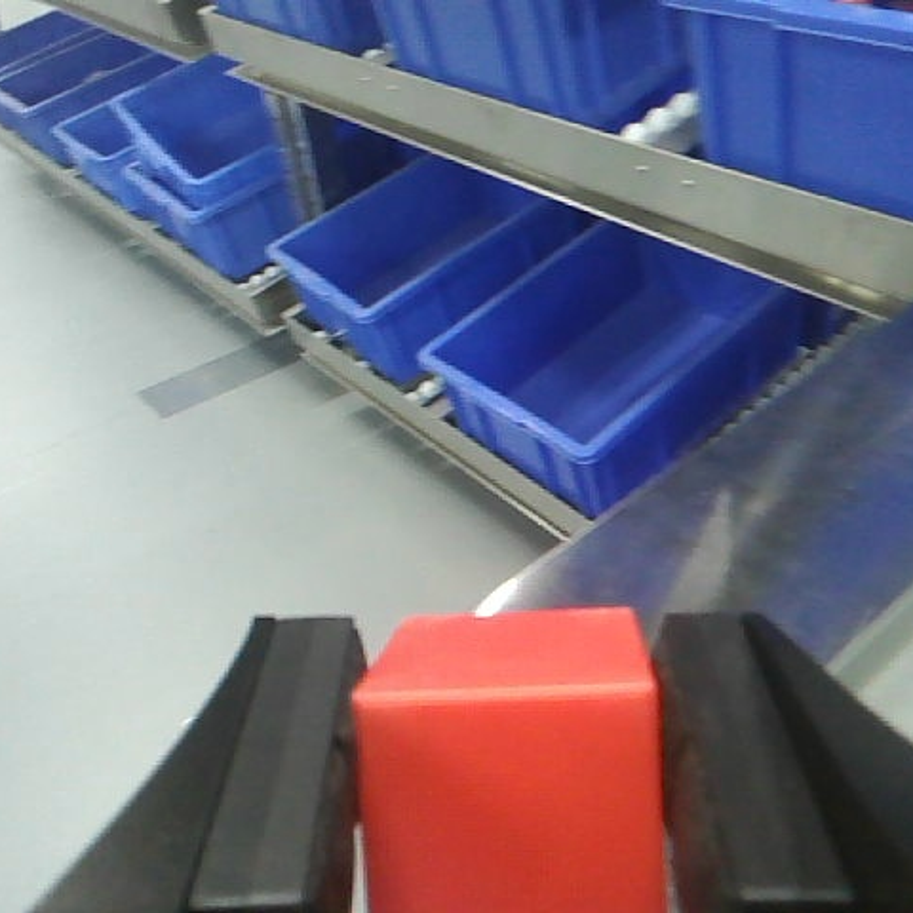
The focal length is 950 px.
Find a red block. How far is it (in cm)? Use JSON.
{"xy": [510, 727], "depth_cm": 10.0}
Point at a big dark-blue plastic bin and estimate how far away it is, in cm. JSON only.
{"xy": [628, 347], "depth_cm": 142.4}
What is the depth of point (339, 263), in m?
1.677
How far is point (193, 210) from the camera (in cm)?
182.9
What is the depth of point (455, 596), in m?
1.459
